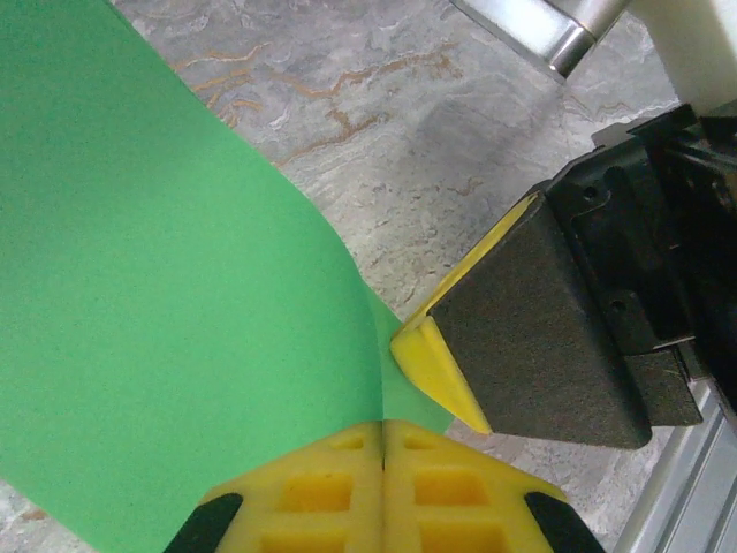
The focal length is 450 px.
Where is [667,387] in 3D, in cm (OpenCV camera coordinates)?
(6.5, 2.4, 9.9)

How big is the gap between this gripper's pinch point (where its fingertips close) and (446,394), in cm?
3.4

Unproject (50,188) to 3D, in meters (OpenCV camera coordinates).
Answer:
(-0.082, -0.022, 0.112)

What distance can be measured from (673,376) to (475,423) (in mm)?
46

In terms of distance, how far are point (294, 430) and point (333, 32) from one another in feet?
0.42

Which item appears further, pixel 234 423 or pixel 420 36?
pixel 420 36

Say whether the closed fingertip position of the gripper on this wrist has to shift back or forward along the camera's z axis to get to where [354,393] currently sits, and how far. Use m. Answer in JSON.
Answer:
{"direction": "forward", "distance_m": 0.046}

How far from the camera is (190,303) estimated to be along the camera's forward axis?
0.12m

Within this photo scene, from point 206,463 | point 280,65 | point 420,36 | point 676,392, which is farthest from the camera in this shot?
point 420,36

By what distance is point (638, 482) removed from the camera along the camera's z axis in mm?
192

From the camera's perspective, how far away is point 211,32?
0.444 ft

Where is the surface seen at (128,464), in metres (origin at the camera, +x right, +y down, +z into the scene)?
(-0.062, 0.047, 0.113)

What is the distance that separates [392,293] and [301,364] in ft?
0.13

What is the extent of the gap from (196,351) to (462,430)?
93 millimetres

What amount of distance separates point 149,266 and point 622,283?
0.12 metres

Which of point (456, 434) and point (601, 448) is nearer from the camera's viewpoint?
point (456, 434)

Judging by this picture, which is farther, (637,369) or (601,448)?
(601,448)

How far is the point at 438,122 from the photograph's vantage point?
167mm

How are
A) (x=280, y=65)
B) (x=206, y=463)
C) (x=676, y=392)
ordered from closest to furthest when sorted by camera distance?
(x=676, y=392)
(x=206, y=463)
(x=280, y=65)

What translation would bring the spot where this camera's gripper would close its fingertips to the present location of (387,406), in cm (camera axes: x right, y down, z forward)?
(0.3, 0.6, 5.2)

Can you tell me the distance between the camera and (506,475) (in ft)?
0.22

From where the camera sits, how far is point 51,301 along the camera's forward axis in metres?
0.11

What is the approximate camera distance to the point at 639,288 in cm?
9.5

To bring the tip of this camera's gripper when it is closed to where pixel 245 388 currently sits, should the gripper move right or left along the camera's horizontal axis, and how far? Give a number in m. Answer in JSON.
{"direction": "left", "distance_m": 0.037}

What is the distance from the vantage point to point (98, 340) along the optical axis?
0.11m

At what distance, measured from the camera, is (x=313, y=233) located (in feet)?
0.46
